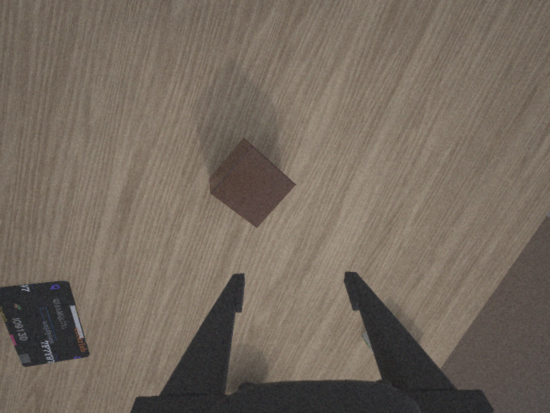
Question: camera distance: the block at pixel (249, 183) less than the card at pixel (43, 323)?
Options: Yes | No
Answer: Yes

Question: How much farther into the scene does the point at (469, 204) lie than the point at (419, 69)?
Options: 3.1 cm | 1.4 cm | 14.8 cm | 6.8 cm
Answer: 6.8 cm

Question: farther from camera: the point at (201, 160) than the point at (428, 228)?
Options: No | Yes
Answer: No

Question: The point at (368, 270) or the point at (436, 8), which one's closer?
Options: the point at (436, 8) | the point at (368, 270)
Answer: the point at (436, 8)

